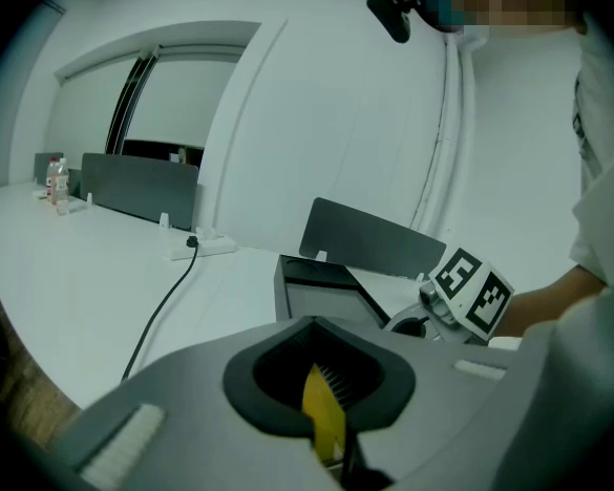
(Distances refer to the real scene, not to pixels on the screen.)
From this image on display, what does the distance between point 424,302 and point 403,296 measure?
460 mm

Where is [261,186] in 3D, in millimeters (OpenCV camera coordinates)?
(-187, -243, 616)

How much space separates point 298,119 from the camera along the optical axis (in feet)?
1.793

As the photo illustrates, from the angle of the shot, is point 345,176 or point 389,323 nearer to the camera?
point 389,323

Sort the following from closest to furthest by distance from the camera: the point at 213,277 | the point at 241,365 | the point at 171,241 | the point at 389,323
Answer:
the point at 241,365
the point at 389,323
the point at 213,277
the point at 171,241

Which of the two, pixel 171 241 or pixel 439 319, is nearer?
pixel 439 319

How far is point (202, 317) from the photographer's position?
249mm

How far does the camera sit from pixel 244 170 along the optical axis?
22.97 inches

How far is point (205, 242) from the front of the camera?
1.485ft

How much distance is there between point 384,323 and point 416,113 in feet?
3.335

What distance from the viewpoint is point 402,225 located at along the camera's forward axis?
2.553ft

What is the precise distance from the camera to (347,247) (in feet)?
2.090

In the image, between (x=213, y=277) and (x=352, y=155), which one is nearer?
(x=213, y=277)

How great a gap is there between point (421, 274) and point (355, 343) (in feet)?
3.002

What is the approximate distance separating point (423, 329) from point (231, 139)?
78.1cm

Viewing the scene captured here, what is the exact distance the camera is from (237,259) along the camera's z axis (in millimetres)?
491

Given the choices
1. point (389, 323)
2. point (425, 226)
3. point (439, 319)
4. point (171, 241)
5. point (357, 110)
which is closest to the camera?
point (439, 319)

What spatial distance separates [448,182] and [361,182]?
0.630 m

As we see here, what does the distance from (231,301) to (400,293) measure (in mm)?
601

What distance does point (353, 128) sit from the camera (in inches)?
23.11

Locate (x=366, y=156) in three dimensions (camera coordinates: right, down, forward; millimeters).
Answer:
(273, -407, 638)

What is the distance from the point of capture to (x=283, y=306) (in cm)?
26.1

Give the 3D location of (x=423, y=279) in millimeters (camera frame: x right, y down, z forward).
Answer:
(656, 199, 764)
